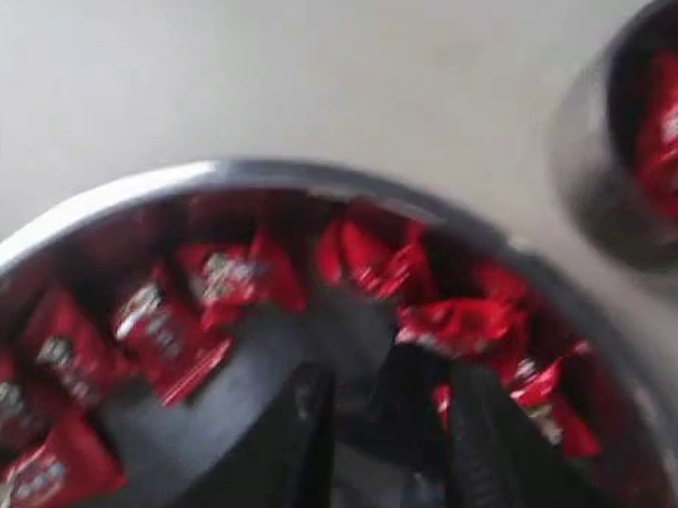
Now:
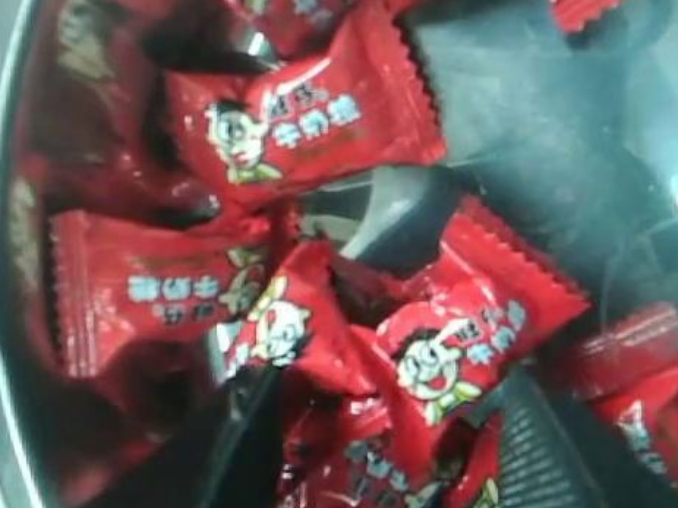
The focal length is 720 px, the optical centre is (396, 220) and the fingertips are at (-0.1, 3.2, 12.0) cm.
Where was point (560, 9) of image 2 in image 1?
[164, 394]
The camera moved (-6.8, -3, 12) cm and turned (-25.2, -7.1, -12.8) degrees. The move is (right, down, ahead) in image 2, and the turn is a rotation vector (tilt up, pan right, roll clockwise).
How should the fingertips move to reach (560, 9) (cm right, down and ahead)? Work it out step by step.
Match in image 1: (164, 394)
Lens distortion: small
Corrected for the turn = (164, 394) rotated by (25.2, 7.1, 12.8) degrees = (262, 29)
Parallax in x = 262 - 560 = -298 px
Pixels from centre = 262 - 396 = -134 px
Depth = (focal length * move right - pixels from centre * move ahead) / parallax = (720 * (-6.8) - (-134) * 12) / (-298) = (-4896 - (-1608)) / (-298) = -3288 / (-298) = 11.0 cm
Right of the camera = (x - centre x) * depth / focal length = (560 - 396) * 11.0 / 720 = 2.5 cm
Down from the camera = (y - centre y) * depth / focal length = (9 - 220) * 11.0 / 720 = -3.2 cm
From the fingertips = (right, down, depth) - fingertips = (2.5, -3.2, 11.0) - (-0.1, 3.2, 12.0) = (2.6, -6.4, -1.0) cm
Between the fingers? no
